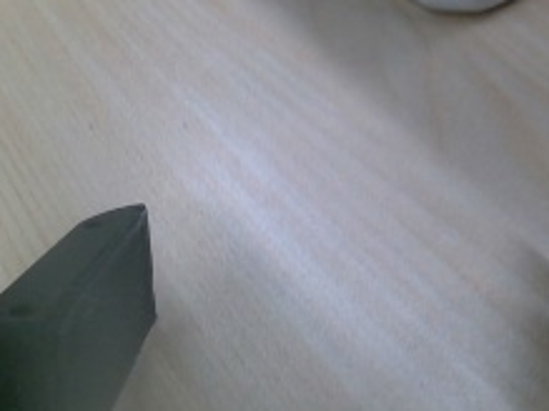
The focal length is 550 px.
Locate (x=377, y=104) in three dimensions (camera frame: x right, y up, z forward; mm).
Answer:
(24, 24, 128)

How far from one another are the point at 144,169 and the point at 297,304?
0.048m

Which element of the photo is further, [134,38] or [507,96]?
[134,38]

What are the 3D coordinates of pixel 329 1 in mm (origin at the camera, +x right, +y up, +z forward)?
(15, 55, 145)

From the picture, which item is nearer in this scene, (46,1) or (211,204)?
(211,204)

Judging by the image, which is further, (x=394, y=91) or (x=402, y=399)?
(x=394, y=91)

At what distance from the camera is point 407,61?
13.2cm

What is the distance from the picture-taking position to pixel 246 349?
0.342 feet

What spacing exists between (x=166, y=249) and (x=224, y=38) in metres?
0.059

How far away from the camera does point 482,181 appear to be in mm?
115

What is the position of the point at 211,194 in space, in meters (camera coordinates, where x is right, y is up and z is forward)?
(-0.014, 0.003, 0.121)

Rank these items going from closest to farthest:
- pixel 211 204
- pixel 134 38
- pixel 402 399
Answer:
1. pixel 402 399
2. pixel 211 204
3. pixel 134 38

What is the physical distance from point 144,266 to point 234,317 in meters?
0.026

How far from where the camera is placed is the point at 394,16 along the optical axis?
14.0cm

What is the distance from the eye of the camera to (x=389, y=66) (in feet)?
0.434

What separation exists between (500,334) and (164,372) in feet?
0.209

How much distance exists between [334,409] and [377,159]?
5.4 centimetres

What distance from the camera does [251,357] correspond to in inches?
4.08

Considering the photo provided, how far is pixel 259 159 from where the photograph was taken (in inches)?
4.88

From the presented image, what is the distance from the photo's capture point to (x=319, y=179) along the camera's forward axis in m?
0.120

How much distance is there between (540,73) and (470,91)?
18 millimetres

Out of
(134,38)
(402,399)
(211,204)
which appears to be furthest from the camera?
(134,38)

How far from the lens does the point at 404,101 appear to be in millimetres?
127
